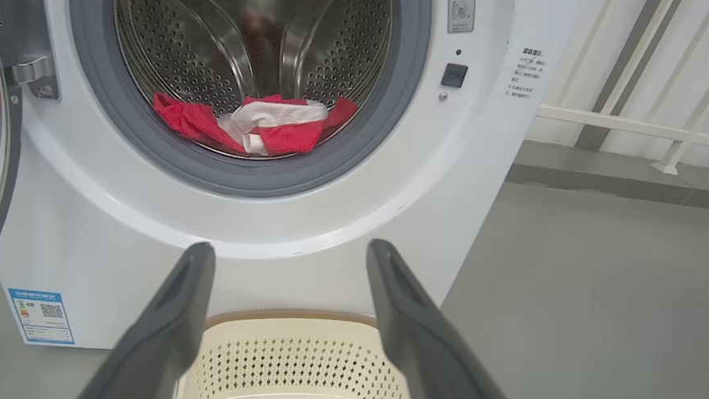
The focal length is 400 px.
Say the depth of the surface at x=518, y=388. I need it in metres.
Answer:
0.721 m.
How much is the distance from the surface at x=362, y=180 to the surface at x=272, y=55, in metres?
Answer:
0.394 m.
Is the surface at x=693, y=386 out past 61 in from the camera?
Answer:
Nope.
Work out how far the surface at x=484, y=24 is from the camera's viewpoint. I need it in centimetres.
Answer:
41.9 cm.
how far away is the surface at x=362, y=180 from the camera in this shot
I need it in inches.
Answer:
19.1 in.
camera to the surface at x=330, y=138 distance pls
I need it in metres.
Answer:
0.500 m.
